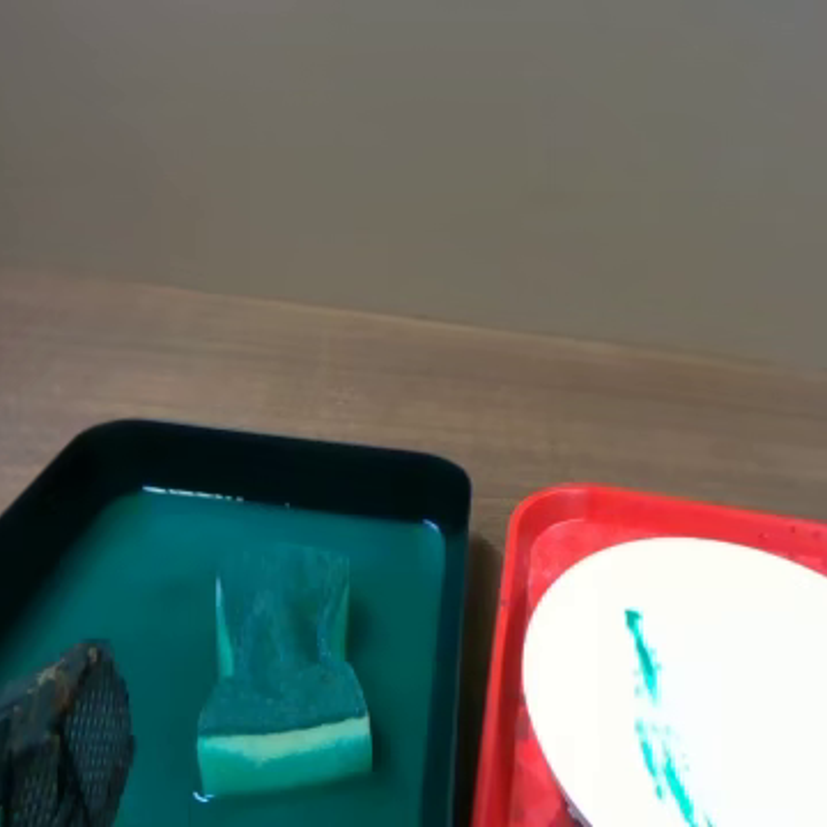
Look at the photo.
Q1. If the gripper's fingertips can go 10 in, is the green sponge @ (283, 715) too far away to reach in a straight line? (yes/no)
A1. No.

Q2. OK, so which way does the plate @ (701, 653) need to be slid to line up with the gripper, left or right in this view?
A2. left

Q3. relative to the tray @ (575, 520), is the green sponge @ (283, 715) left or right in the picture?
A3. left

Q4. Is the tray @ (575, 520) farther from the camera or closer to it than the green sponge @ (283, 715)?
A4. farther

